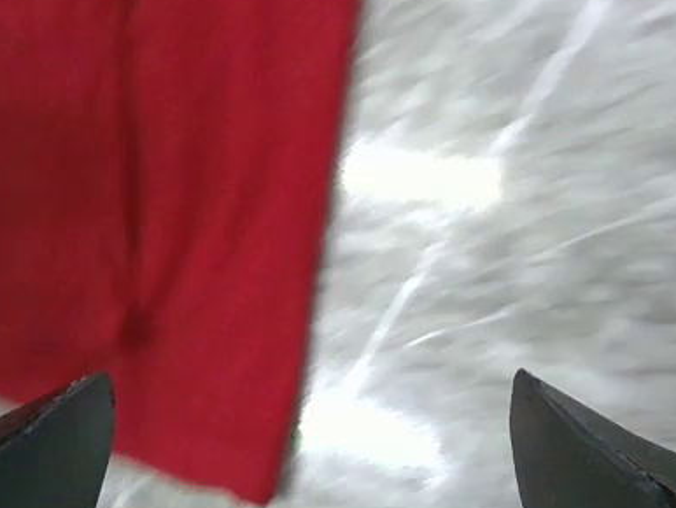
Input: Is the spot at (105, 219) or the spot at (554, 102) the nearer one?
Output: The spot at (554, 102).
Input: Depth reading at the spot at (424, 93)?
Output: 11.1 inches.
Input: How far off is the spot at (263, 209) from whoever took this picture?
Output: 11.8 inches.
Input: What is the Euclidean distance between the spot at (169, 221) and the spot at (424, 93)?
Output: 5.0 inches.
